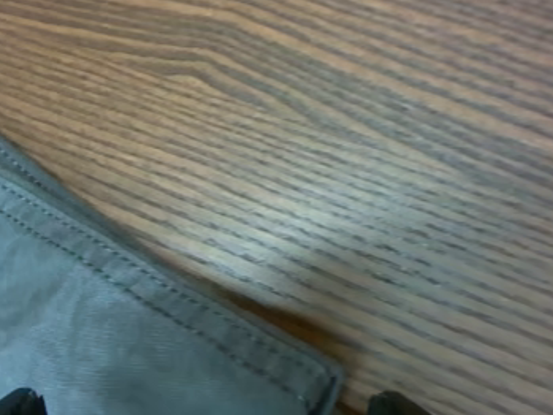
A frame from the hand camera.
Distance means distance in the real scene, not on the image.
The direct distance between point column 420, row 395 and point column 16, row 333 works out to 11.9 centimetres.
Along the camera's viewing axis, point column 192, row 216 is 15.4 centimetres out.
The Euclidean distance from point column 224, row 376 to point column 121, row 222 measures 5.6 centimetres.
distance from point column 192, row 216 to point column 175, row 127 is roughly 2.9 centimetres
